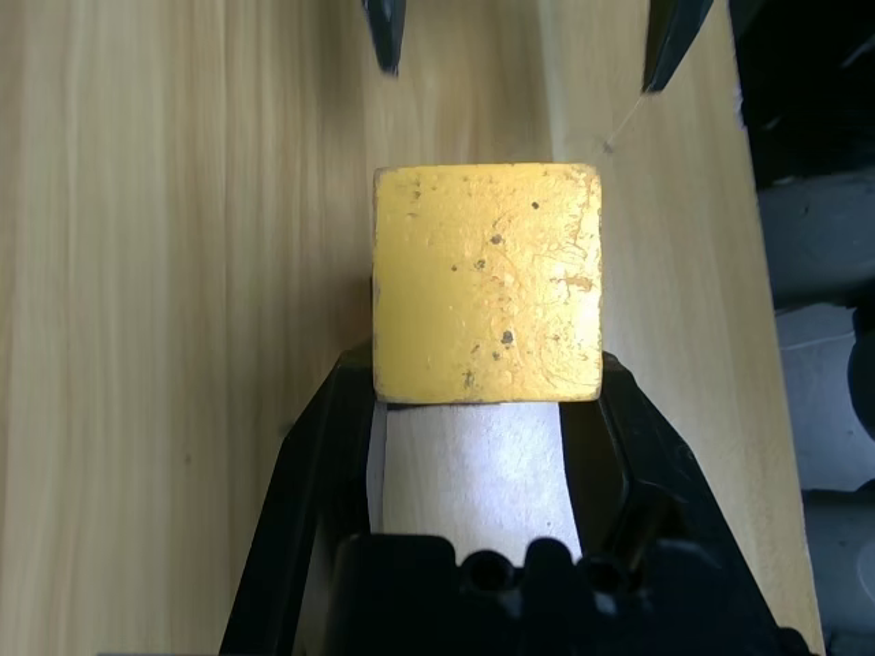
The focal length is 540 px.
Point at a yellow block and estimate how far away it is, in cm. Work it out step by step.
Location: (487, 252)
Opposite edges: (487, 166), (487, 401)
Span in pixels = 401 - 166 = 235 px
True span: about 3.9 cm
Depth = focal length * true span / span in pixels = 540 * 3.9 / 235 = 9.0 cm
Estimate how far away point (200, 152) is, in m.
0.22
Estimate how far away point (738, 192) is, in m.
0.24
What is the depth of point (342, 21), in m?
0.23
